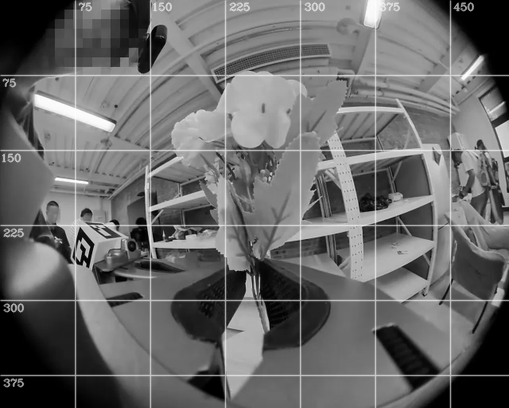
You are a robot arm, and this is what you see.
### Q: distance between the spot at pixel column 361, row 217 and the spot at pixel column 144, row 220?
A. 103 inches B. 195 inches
A

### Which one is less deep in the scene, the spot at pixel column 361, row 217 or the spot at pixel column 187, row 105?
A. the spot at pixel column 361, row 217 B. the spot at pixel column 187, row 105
A

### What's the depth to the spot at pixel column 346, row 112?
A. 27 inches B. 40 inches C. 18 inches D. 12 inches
A

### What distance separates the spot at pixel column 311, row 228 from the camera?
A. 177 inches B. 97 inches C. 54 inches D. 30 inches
D

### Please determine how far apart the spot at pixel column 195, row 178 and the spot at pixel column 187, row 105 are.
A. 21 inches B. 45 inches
B

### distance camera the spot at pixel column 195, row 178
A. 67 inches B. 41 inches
A

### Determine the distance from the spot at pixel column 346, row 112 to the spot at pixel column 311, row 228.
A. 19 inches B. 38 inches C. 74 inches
B

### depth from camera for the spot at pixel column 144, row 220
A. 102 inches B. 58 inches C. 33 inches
B

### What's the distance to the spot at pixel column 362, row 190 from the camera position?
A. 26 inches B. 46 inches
B

